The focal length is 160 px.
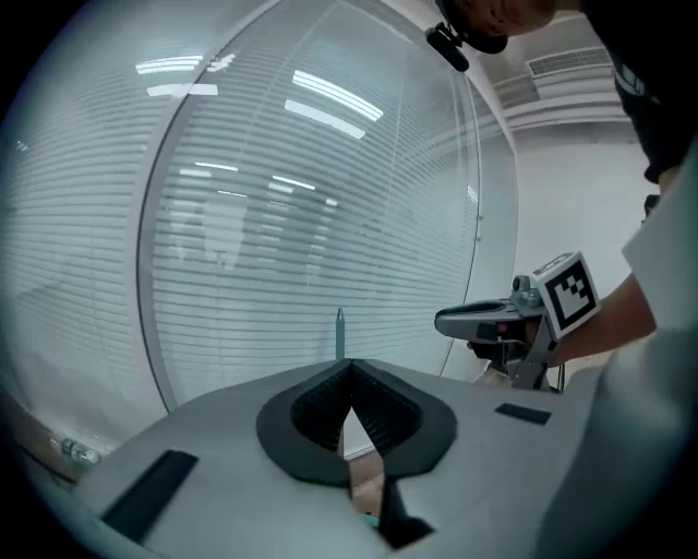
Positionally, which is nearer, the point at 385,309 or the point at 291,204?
the point at 291,204

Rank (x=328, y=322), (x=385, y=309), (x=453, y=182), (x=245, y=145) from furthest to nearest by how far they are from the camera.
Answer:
(x=453, y=182)
(x=385, y=309)
(x=328, y=322)
(x=245, y=145)

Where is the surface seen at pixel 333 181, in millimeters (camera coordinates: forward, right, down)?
(336, -40, -216)

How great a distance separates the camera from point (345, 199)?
0.358 metres

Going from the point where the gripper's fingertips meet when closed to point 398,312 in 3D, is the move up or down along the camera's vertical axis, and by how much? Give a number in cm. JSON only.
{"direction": "down", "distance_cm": 5.6}

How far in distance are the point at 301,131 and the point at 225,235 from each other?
0.271 metres

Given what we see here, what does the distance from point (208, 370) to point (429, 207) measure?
76.1 cm

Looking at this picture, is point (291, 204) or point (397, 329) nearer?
point (291, 204)

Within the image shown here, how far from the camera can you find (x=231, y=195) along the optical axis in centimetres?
25.0

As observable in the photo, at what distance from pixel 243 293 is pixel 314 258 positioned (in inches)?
6.46

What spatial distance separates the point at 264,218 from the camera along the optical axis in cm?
28.8

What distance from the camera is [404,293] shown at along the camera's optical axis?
498mm

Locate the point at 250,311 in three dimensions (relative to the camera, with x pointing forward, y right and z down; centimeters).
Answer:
(30.6, -20.8, 6.9)

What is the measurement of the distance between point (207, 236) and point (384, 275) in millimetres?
419

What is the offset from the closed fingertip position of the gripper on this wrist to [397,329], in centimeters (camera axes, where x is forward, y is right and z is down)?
(40.6, 14.4, 11.4)

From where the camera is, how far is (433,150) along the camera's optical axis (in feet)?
1.530

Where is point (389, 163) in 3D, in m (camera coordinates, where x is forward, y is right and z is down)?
(0.394, 0.107, -0.318)

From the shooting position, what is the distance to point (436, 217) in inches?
20.37

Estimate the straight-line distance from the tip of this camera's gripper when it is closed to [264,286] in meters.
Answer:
0.276

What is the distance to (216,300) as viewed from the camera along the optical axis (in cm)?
27.0

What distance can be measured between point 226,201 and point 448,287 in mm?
761

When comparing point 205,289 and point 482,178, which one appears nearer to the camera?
point 205,289

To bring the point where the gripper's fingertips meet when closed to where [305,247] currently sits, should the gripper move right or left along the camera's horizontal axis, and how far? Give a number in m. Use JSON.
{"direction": "left", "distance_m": 0.103}

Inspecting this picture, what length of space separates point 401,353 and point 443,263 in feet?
1.206

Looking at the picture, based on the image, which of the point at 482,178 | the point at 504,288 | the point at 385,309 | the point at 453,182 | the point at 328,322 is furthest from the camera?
the point at 504,288

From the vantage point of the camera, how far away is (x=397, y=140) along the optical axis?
39.2cm

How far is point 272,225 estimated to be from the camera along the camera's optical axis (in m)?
0.298
